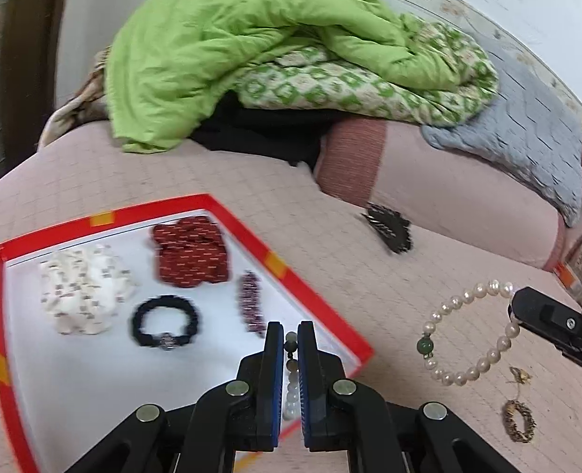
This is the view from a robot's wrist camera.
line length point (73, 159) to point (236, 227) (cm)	32.1
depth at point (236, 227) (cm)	31.6
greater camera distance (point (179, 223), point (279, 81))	point (279, 81)
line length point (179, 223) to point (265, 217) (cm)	13.8
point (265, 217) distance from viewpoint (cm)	39.1
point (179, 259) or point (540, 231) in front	point (179, 259)
